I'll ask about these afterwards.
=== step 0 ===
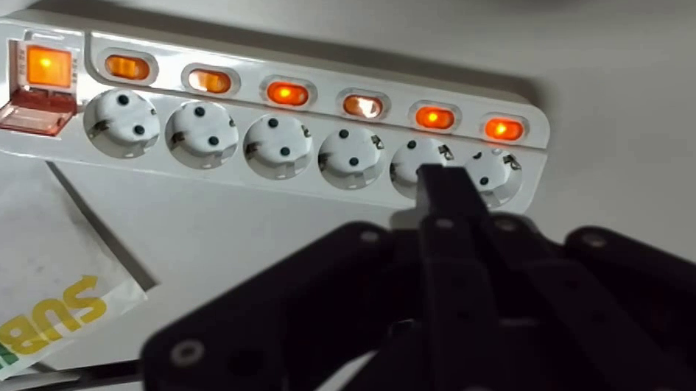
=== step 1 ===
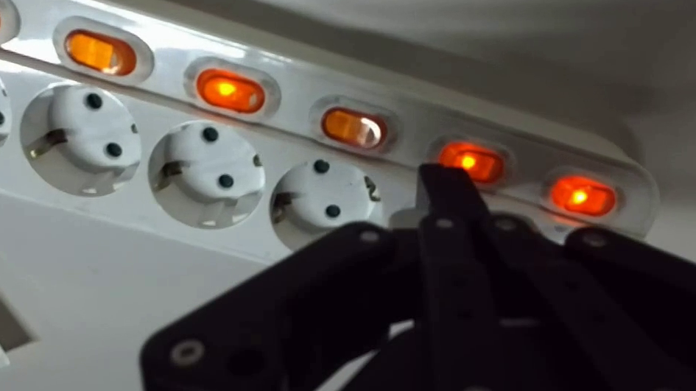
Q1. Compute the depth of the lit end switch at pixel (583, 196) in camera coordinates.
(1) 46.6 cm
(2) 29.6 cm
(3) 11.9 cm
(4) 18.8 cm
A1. 4

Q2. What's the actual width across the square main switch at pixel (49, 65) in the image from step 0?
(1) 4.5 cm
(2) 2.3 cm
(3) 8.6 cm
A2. 2

